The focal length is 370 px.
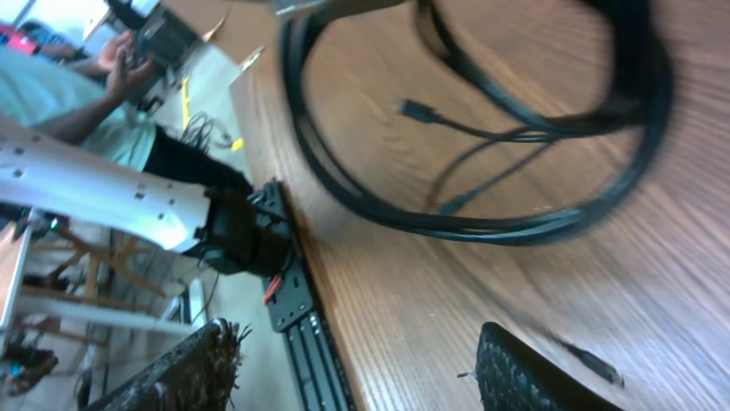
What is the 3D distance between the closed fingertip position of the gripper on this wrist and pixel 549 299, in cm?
30.4

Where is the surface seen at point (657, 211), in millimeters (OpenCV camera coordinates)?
(258, 7, 319)

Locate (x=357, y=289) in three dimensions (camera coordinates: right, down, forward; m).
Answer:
(-0.005, 0.107, 0.462)

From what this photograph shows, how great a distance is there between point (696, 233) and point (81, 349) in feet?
9.78

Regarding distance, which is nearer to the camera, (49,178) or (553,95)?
(49,178)

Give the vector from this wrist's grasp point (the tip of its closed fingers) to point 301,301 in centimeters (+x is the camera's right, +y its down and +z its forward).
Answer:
(-7.6, 9.0, 37.5)

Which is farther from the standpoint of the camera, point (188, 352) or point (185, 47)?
point (185, 47)

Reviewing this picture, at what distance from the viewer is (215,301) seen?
1.99 m

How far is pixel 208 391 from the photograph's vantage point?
3.18 inches

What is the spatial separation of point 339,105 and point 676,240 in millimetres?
479

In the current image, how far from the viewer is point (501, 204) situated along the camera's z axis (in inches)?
15.75

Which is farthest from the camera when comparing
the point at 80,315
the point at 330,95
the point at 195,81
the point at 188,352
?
the point at 195,81

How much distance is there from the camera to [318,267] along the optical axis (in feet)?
1.67

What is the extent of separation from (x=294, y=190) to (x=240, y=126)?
0.921ft

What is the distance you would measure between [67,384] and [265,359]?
1493 mm

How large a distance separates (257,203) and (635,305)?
50.6 centimetres

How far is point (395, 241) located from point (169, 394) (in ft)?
1.31

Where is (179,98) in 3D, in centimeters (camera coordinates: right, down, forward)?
(-163.8, -94.2, 331.0)

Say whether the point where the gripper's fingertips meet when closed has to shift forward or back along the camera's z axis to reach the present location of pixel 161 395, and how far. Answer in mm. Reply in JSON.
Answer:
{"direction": "back", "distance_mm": 33}

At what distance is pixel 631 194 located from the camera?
33.5 centimetres

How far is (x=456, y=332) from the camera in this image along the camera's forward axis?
375mm

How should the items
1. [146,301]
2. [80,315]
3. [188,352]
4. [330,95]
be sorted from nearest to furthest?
[188,352] < [330,95] < [80,315] < [146,301]

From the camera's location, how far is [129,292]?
2462mm

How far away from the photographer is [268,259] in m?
0.48

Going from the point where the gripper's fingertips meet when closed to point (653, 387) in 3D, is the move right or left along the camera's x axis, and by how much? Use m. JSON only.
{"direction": "right", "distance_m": 0.221}

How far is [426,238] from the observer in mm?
435

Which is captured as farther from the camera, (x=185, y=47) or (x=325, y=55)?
(x=185, y=47)
